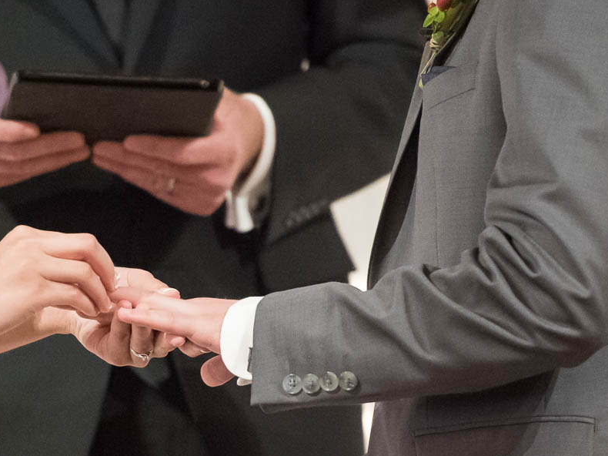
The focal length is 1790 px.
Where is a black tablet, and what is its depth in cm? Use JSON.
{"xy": [113, 105], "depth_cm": 175.7}
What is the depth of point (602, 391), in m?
1.213
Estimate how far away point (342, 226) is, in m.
2.030
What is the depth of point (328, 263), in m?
1.964
